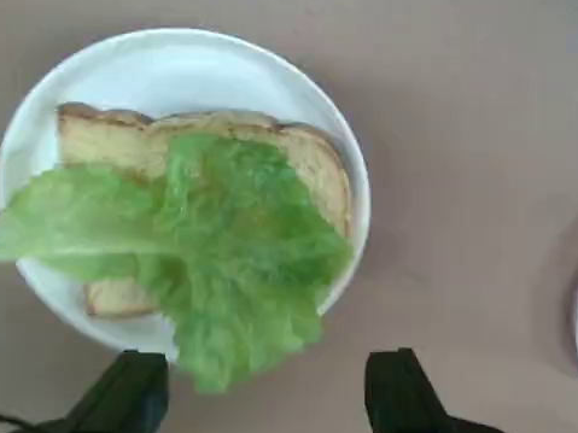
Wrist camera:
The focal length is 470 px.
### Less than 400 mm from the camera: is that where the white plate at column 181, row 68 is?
Yes

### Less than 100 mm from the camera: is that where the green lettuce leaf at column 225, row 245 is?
No

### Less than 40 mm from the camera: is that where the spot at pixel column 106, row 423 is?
No

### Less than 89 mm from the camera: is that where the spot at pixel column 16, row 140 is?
No

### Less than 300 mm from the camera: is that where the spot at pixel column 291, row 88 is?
Yes

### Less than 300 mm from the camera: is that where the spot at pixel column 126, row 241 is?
Yes

